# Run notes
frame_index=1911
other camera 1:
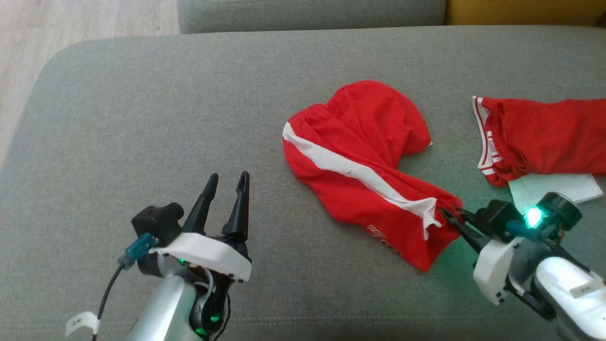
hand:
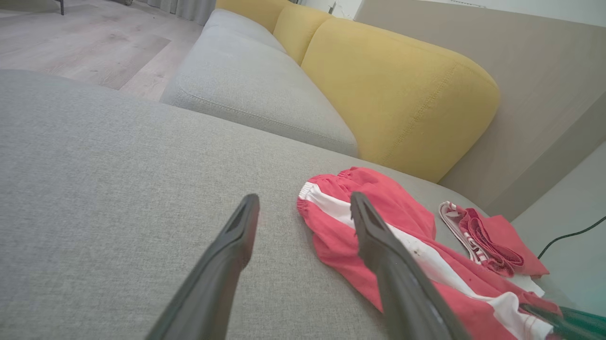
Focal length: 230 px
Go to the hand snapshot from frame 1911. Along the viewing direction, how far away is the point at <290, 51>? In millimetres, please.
It's 1731mm away.
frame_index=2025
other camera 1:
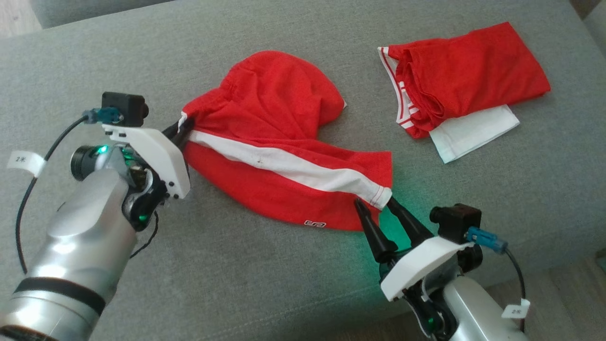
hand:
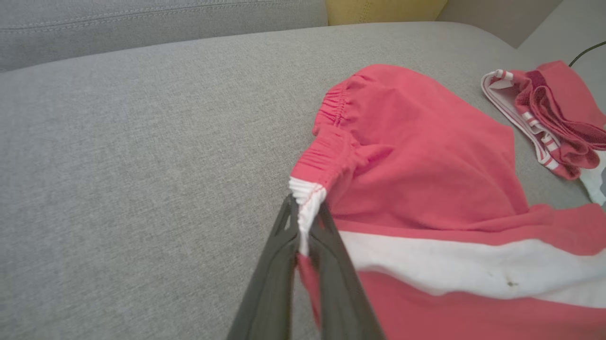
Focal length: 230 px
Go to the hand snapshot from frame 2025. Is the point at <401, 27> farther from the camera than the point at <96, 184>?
Yep.
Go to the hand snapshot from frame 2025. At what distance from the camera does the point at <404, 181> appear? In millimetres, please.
That's 122mm.
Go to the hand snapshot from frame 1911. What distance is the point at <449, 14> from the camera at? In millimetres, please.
The camera is 946mm from the point at <449, 14>.
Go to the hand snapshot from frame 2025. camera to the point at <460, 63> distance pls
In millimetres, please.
Estimated at 312mm.
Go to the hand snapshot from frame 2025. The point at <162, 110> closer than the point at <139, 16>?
Yep.
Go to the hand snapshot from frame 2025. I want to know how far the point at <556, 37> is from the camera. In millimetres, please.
The camera is 595mm from the point at <556, 37>.
